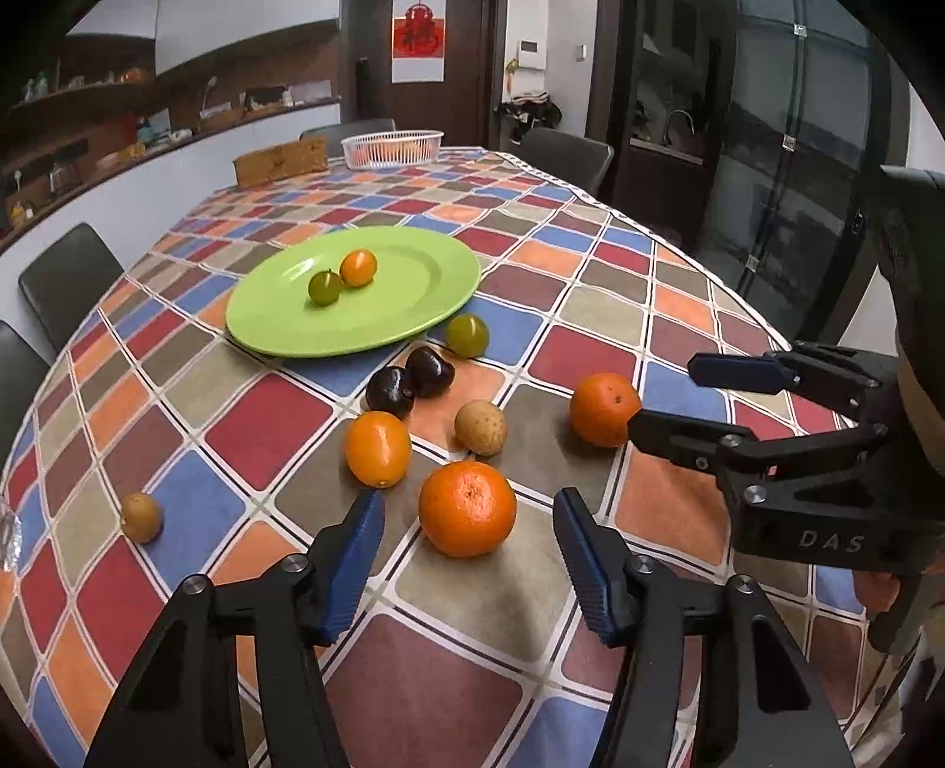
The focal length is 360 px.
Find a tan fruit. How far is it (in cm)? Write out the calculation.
Position in the image: (481, 428)
Opposite edges: (453, 429), (507, 429)
Size in pixels = 507 - 453 = 54 px
True size: about 2.7 cm
Distance = focal length * true size / size in pixels = 360 * 2.7 / 54 = 18.0 cm
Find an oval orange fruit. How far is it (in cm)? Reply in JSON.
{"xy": [378, 449], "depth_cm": 15.7}
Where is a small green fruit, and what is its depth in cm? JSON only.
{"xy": [325, 287], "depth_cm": 26.0}
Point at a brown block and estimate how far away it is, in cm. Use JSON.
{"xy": [280, 160], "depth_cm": 68.7}
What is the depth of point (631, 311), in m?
0.293
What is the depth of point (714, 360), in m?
0.155
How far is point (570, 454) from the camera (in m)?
0.188
